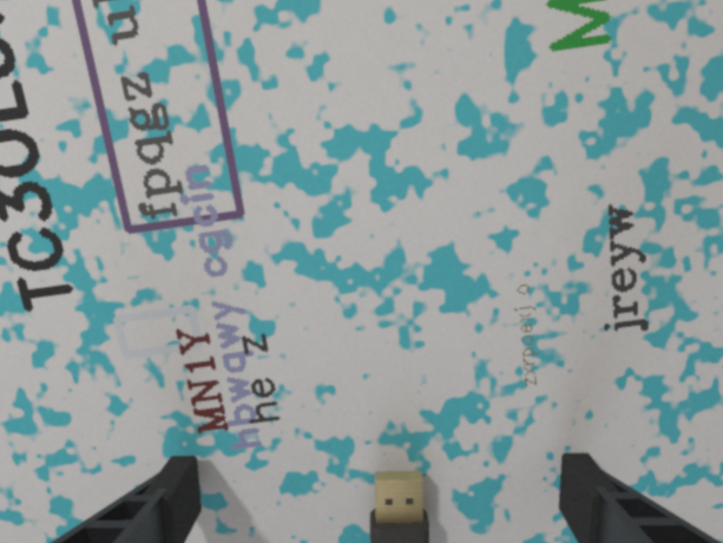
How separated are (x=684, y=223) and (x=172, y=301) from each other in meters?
0.126

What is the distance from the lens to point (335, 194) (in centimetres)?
11.4

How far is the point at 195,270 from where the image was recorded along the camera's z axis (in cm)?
11.8

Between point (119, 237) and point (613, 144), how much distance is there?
120mm

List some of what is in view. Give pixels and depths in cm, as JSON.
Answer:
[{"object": "USB stick", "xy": [399, 512], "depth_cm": 12.2}]

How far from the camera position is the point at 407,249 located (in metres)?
0.117

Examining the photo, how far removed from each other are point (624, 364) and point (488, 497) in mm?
50

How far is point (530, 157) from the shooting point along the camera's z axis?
11.2cm

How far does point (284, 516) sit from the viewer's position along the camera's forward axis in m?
0.130

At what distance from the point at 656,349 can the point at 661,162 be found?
4.6 cm

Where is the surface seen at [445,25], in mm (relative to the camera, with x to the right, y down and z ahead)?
(19, -55, 107)

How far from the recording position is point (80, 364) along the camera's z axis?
0.123m

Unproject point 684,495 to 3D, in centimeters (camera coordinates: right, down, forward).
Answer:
(8.7, 6.0, 12.8)

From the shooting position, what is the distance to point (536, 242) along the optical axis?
0.116m

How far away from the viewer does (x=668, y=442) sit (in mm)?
125
